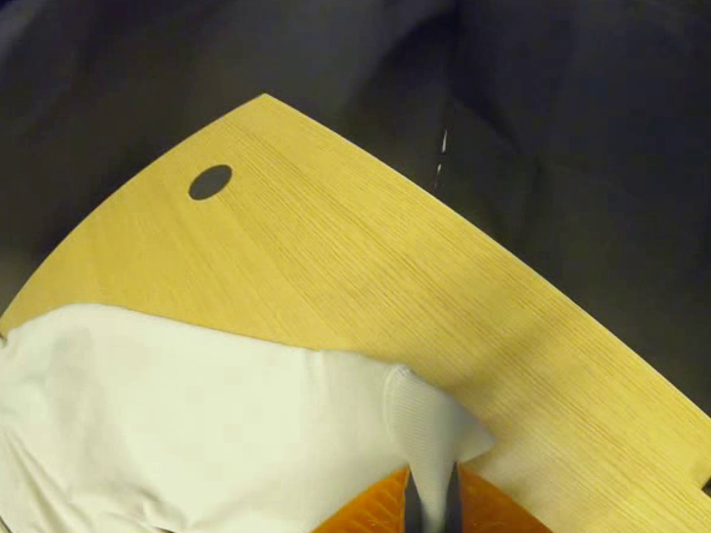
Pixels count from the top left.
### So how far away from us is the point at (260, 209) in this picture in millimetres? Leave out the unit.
376

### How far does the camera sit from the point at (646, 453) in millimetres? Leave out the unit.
169

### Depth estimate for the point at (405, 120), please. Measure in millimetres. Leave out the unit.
708

